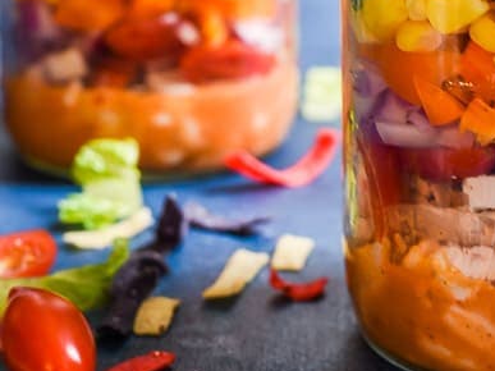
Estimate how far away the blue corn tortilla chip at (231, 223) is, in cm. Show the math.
Opposite edges: (182, 207), (268, 224)
True size ≈ 2.3 cm
Size in pixels = √((268 - 182)² + (224 - 207)²) = 88 px
Focal length ≈ 2880 px
Depth = focal length · true size / size in pixels = 2880 · 2.3 / 88 = 75.3 cm
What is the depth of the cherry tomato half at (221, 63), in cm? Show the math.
Opposite edges: (180, 74), (274, 54)
True size ≈ 2.6 cm
Size in pixels = √((274 - 180)² + (74 - 54)²) = 96 px
Depth = focal length · true size / size in pixels = 2880 · 2.6 / 96 = 78.0 cm
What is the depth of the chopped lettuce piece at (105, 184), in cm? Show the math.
Opposite edges: (98, 139), (98, 230)
True size ≈ 2.4 cm
Size in pixels = 230 - 139 = 91 px
Depth = focal length · true size / size in pixels = 2880 · 2.4 / 91 = 76.0 cm
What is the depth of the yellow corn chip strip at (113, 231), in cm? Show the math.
Opposite edges: (67, 245), (152, 217)
True size ≈ 2.3 cm
Size in pixels = √((152 - 67)² + (245 - 217)²) = 89 px
Depth = focal length · true size / size in pixels = 2880 · 2.3 / 89 = 74.4 cm
